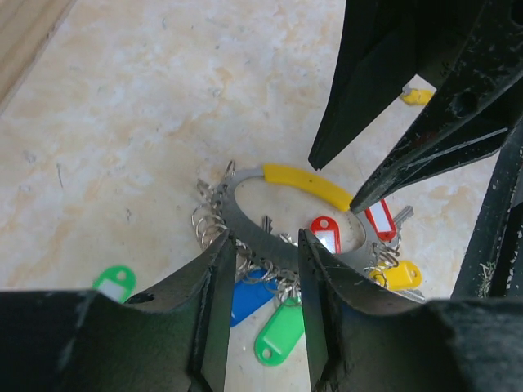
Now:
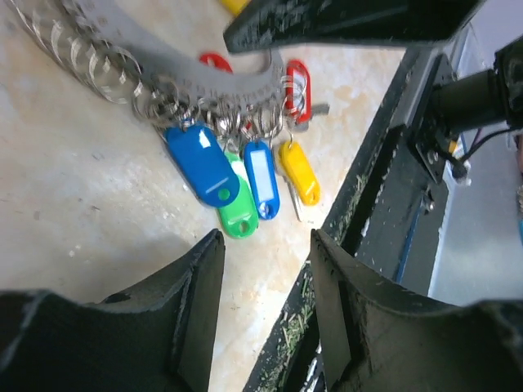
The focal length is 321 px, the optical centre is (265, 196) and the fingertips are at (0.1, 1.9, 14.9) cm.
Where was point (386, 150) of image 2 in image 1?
[510, 232]
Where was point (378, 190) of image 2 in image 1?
[509, 275]
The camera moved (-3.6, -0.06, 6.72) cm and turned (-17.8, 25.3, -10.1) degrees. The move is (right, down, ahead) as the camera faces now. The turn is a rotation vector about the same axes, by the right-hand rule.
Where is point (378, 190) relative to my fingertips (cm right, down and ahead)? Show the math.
In image 1: (509, 275)
Lens distortion: small
Corrected for the turn = (509, 275) rotated by (17.8, -25.3, 10.1) degrees = (323, 190)
Shift in x = 323 - 378 = -55 px
Pixels from centre = 323 - 265 = 58 px
Depth = (focal length × move right - pixels from centre × move ahead) / shift = (321 × (-3.6) - 58 × 6.72) / (-55) = (-1155.6 - 389.76) / (-55) = -1545.36 / (-55) = 28.1 cm
Right of the camera = (x - centre x) × depth / focal length = (378 - 265) × 28.1 / 321 = 9.9 cm
Down from the camera = (y - centre y) × depth / focal length = (190 - 196) × 28.1 / 321 = -0.5 cm
From the fingertips = (right, down, depth) - fingertips = (9.9, -0.5, 28.1) - (0.1, 1.9, 14.9) = (9.8, -2.4, 13.2) cm
Would closing now pinch that exact spot? no
